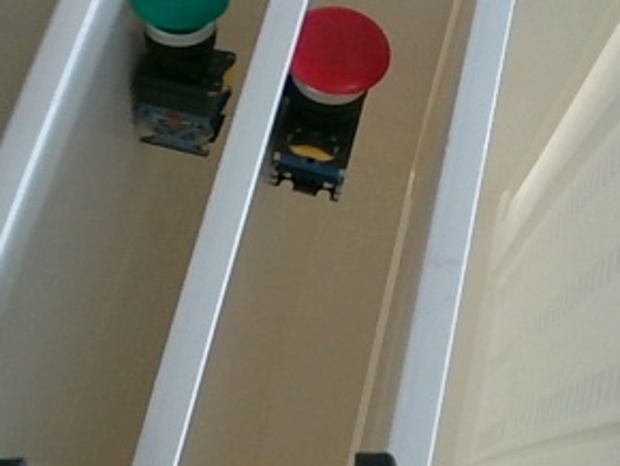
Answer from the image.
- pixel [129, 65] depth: 333 mm
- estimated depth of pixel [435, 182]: 261 mm
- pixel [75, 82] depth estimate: 270 mm
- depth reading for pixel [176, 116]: 348 mm
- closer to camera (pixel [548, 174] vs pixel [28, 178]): Pixel [28, 178]
